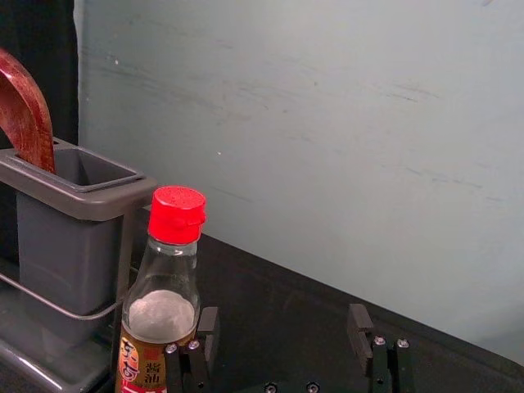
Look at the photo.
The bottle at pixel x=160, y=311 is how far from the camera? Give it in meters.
Somewhere near 0.185 meters.
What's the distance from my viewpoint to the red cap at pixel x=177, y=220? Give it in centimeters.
16.6 centimeters, roughly.
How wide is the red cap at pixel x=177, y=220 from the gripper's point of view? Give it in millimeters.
I'd say 29 millimeters.
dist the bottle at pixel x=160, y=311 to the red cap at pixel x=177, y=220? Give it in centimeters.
I'd say 5.9 centimeters.
